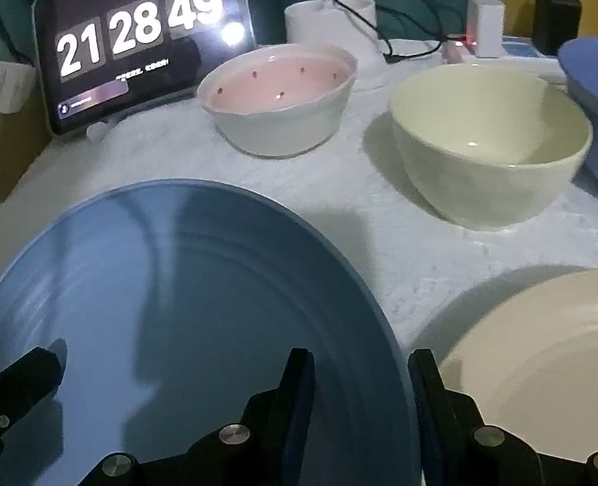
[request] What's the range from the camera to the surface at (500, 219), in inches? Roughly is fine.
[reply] ~8 in.
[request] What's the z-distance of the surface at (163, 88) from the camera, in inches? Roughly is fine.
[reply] ~15 in.
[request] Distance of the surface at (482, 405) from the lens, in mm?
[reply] ~145 mm.
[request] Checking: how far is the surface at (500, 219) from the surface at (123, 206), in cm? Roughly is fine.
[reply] ~19 cm.
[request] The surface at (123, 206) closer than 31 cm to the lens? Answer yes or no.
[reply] Yes.
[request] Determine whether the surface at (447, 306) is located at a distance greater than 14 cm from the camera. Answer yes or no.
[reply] Yes.
